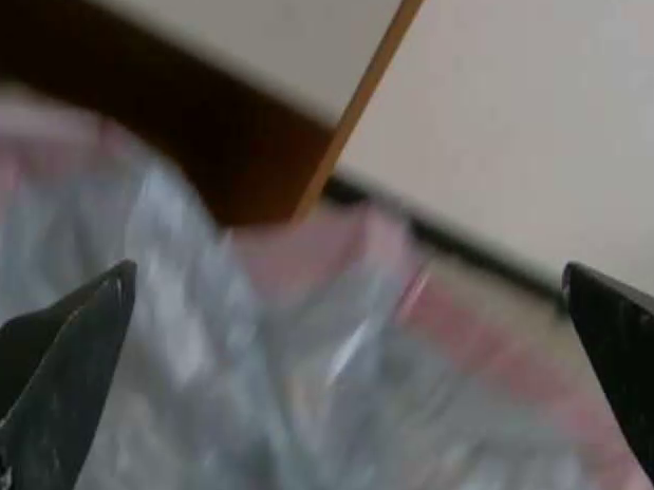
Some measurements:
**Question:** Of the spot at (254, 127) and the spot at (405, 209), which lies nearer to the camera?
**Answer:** The spot at (254, 127) is nearer.

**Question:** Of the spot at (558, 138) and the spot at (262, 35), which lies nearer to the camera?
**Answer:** The spot at (262, 35) is nearer.

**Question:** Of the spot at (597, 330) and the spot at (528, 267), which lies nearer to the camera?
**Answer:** The spot at (597, 330) is nearer.

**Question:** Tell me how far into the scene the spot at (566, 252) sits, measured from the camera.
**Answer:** Roughly 41.4 inches from the viewpoint.

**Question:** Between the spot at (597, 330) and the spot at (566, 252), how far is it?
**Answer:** Somewhere around 40.5 inches.

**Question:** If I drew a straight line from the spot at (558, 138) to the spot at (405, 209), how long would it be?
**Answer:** I get 10.5 inches.

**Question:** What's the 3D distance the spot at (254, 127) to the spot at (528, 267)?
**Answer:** Best guess: 27.3 inches.

